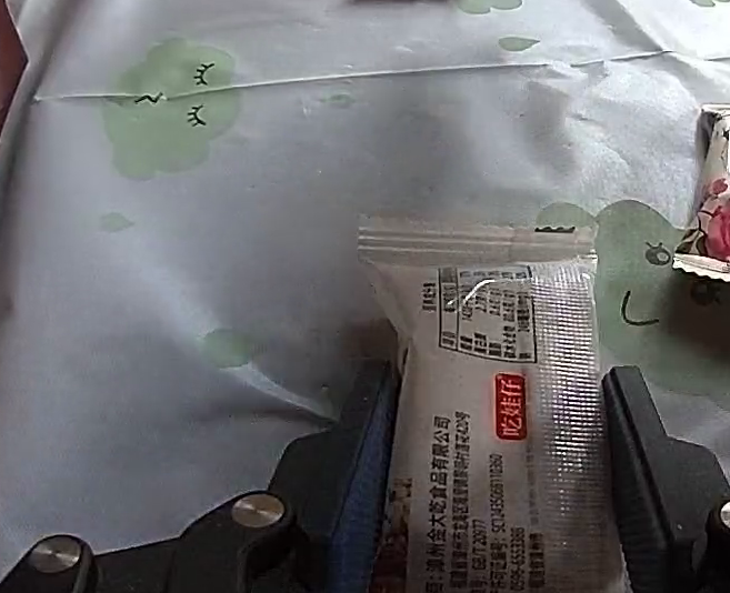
[request] how far away is the point at column 593, row 204 from the camera in this shot
[reply] 0.160 metres
[request] Can you tell how far the point at column 483, row 104 is from the camera?
[reply] 0.188 metres
[request] Tell me how much more distant the point at column 98, row 53 is than the point at column 627, row 556.
[reply] 0.121 metres
[request] Work out whether the point at column 386, row 563 or the point at column 488, row 330 is the more distant one.
[reply] the point at column 488, row 330
[request] I'd like to know the distance between the point at column 386, row 563 and the point at column 627, row 556.
[reply] 0.036 metres
[request] Distance, the point at column 483, row 104 to the point at column 98, row 53?
[reply] 0.131 metres
[request] I'm wondering how far the point at column 691, row 546 is from the point at column 488, row 330.
[reply] 0.057 metres
